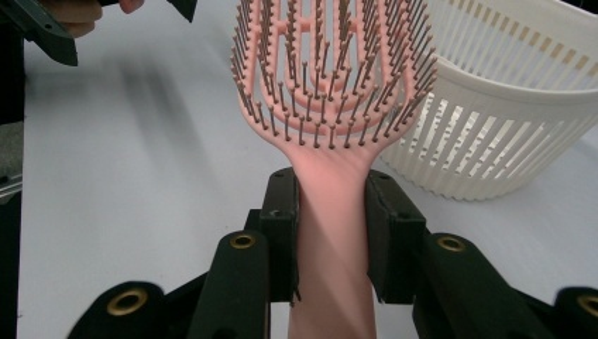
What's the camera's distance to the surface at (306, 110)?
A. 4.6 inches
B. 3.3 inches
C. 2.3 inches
B
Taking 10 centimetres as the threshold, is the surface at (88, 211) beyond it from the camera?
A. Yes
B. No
A
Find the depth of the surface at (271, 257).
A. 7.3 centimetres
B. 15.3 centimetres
A
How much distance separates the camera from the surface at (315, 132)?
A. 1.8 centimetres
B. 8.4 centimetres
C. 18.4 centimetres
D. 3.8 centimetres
B
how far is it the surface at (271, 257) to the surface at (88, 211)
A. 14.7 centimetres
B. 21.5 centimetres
B
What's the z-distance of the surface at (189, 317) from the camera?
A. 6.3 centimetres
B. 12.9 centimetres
A
